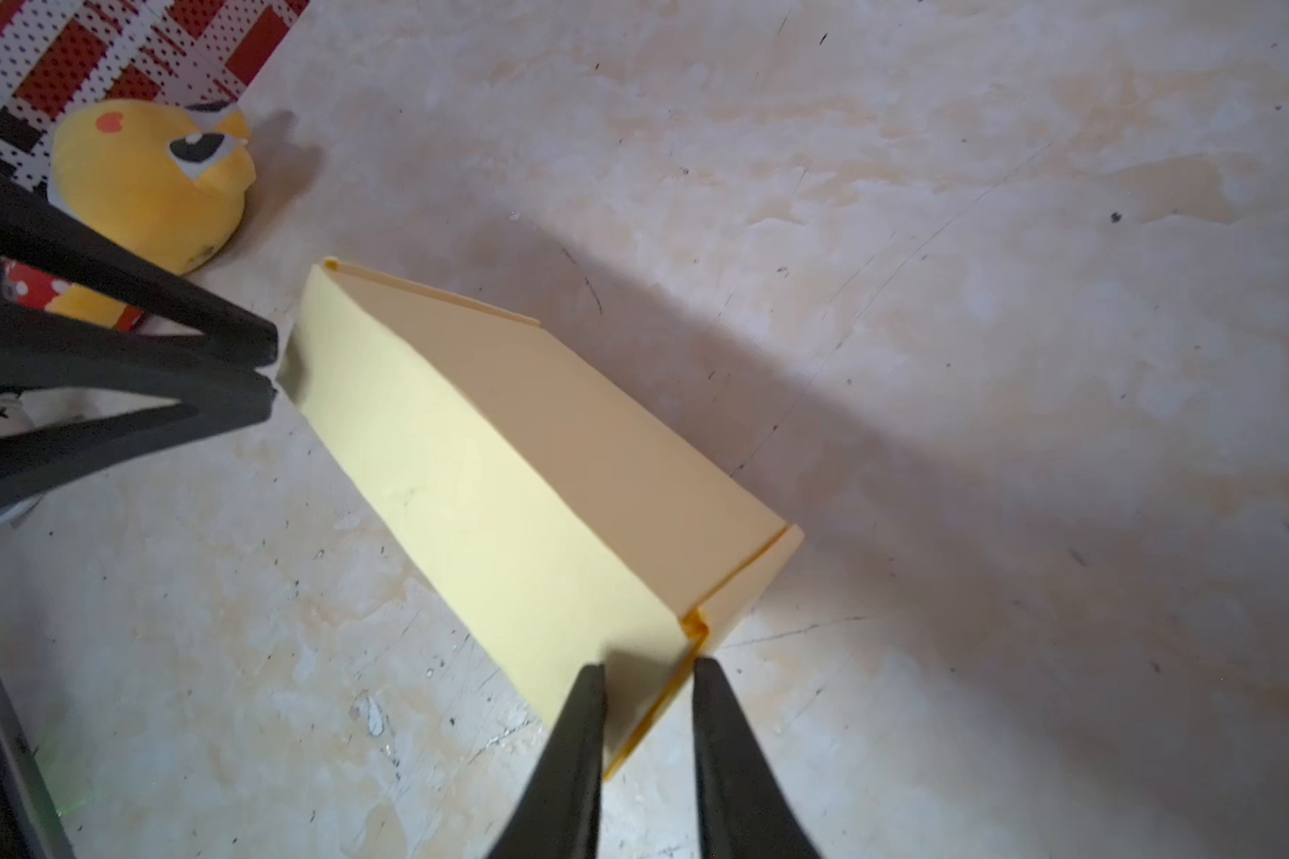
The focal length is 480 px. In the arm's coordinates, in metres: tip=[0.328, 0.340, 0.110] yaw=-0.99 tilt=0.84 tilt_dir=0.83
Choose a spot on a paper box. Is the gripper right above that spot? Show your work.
Paper box: pixel (594, 547)
Where the gripper would land: (642, 700)
Error right in the picture ~ -0.010 m
Error up in the picture ~ 0.027 m
Picture right, in the arm's axes = (cos(yaw), sin(yaw)) = (cos(-0.99), sin(-0.99)) = (0.549, -0.836)
Picture up, in the arm's axes = (-sin(yaw), cos(yaw)) = (0.836, 0.549)
Move = error right * picture right + error up * picture up = -0.010 * (0.549, -0.836) + 0.027 * (0.836, 0.549) = (0.017, 0.023) m
Goal = tip + move = (0.328, 0.340) + (0.017, 0.023) = (0.345, 0.363) m
Distance to move = sqrt(0.017**2 + 0.023**2) = 0.029 m
Lined up (within 0.02 m)? 0.029 >= 0.02, so no
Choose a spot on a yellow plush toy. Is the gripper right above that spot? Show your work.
Yellow plush toy: pixel (152, 175)
Where the gripper would land: (642, 700)
Error right in the picture ~ -0.310 m
Error up in the picture ~ 0.237 m
Picture right, in the arm's axes = (cos(yaw), sin(yaw)) = (cos(-0.99), sin(-0.99)) = (0.549, -0.836)
Picture up, in the arm's axes = (-sin(yaw), cos(yaw)) = (0.836, 0.549)
Move = error right * picture right + error up * picture up = -0.310 * (0.549, -0.836) + 0.237 * (0.836, 0.549) = (0.028, 0.389) m
Goal = tip + move = (0.328, 0.340) + (0.028, 0.389) = (0.356, 0.729) m
Distance to move = sqrt(0.028**2 + 0.389**2) = 0.390 m
Lined up (within 0.02 m)? 0.390 >= 0.02, so no
